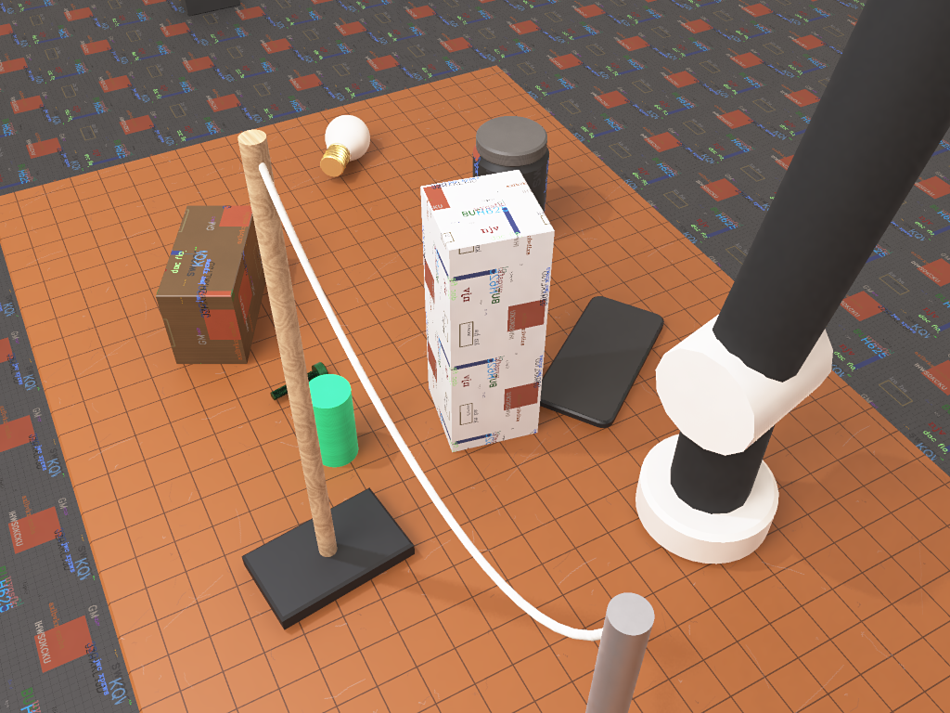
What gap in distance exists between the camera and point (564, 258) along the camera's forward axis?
36.19 inches

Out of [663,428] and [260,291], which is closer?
[663,428]

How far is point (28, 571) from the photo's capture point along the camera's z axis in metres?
1.550

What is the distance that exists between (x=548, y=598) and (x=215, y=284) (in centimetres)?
36.2

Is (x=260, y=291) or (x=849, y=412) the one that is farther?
(x=260, y=291)

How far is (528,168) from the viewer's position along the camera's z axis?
2.822 feet

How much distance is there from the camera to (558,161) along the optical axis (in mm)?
1036

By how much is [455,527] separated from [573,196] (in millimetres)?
632

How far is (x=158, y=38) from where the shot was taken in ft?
9.253

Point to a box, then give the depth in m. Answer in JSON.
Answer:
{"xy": [485, 305], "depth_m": 0.648}

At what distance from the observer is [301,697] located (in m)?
0.609

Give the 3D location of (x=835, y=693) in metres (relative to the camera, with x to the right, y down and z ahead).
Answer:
(0.233, 0.218, 0.614)

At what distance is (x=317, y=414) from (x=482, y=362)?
0.418 feet

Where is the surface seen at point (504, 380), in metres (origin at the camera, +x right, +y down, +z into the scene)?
(0.022, 0.018, 0.707)

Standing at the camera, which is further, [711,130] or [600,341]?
[711,130]

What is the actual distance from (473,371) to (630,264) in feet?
0.942

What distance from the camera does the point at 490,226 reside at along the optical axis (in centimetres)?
62.1

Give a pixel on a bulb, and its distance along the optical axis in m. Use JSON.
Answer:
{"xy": [344, 144], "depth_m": 0.992}

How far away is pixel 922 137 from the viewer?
42.6 centimetres
